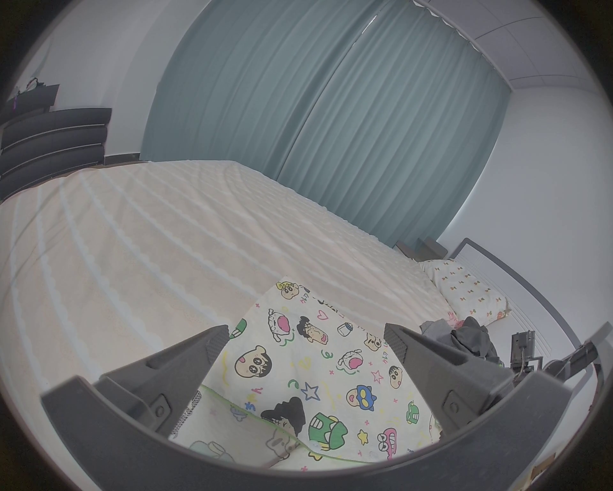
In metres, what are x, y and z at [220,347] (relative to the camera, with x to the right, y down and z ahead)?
(-0.050, 0.060, 0.081)

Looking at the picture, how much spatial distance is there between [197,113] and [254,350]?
1.829m

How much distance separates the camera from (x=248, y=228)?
0.432 metres

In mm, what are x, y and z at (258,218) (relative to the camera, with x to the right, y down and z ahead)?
(-147, -83, 514)

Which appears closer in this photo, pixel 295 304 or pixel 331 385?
pixel 331 385

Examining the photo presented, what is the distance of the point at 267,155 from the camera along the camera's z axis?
49.10 inches

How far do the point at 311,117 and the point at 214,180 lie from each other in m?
0.981

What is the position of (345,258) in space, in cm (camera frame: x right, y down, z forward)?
(14.7, 4.7, 58.3)

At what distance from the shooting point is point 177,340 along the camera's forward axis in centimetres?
15.0

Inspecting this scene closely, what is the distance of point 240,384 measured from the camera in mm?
143

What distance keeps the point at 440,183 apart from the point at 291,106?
1.483 metres

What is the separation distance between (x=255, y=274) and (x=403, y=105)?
1.648 meters

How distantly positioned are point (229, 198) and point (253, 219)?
137 mm

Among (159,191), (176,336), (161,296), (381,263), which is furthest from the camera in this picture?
(381,263)

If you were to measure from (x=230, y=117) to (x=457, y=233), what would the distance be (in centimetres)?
227.9

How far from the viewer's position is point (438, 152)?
1107mm

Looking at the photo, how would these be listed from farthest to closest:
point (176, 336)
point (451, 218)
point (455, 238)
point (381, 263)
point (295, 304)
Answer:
point (451, 218) > point (455, 238) > point (381, 263) > point (295, 304) > point (176, 336)

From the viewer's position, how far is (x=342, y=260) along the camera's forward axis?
0.552m

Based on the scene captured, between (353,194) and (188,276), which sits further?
(353,194)

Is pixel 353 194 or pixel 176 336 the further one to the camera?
pixel 353 194

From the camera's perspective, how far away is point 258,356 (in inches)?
7.18

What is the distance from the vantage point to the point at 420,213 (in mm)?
1378

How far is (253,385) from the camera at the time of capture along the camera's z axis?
0.483 ft
